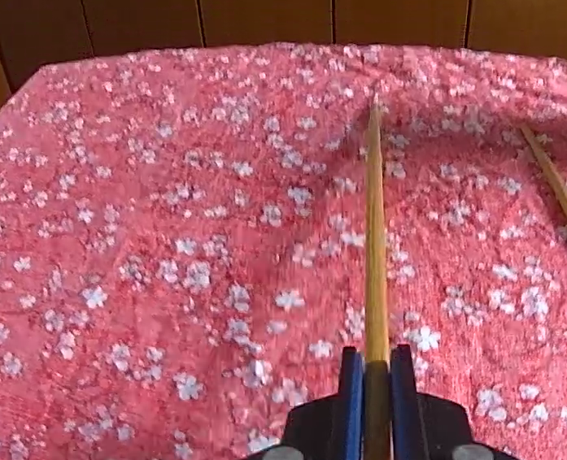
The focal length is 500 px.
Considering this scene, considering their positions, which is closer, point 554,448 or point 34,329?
point 554,448

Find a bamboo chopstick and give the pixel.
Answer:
(376,239)

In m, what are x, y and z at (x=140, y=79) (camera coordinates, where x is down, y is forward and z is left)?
(-0.117, 0.372, 0.116)

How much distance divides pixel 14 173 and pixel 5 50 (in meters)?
1.546

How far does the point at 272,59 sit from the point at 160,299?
0.227 metres

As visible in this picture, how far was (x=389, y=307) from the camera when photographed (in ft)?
0.652

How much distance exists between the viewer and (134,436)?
17.0 centimetres

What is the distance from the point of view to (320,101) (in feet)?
1.048

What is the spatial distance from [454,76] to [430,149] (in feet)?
0.306

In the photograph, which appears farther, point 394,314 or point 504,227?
point 504,227

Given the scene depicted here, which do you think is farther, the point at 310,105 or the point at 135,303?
the point at 310,105

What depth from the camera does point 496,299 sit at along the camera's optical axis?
0.194 metres

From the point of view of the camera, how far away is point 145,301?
0.215m

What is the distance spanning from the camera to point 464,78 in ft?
1.076

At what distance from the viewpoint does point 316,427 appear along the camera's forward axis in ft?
0.294

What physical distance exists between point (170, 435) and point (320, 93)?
0.238m

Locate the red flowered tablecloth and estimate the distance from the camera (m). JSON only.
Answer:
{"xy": [93, 279], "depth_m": 0.228}

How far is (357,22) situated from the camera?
1.324m

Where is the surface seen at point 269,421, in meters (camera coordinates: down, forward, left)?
(0.068, 0.170, 0.007)
